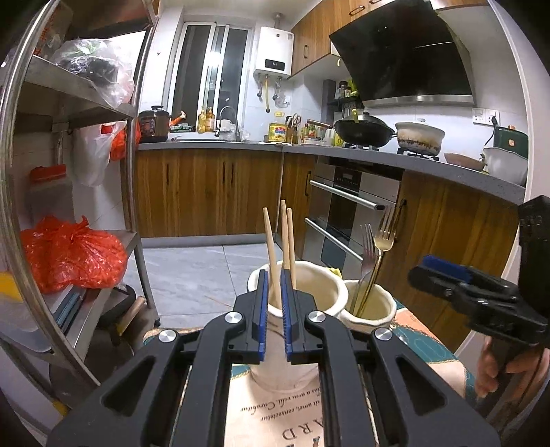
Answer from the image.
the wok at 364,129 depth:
96.6 centimeters
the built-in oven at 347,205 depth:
86.9 centimeters
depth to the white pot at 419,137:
66.0 centimeters
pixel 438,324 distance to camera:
42.6 centimeters
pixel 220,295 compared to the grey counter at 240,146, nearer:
pixel 220,295
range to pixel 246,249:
161.7 centimeters
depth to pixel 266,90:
175.6 centimeters
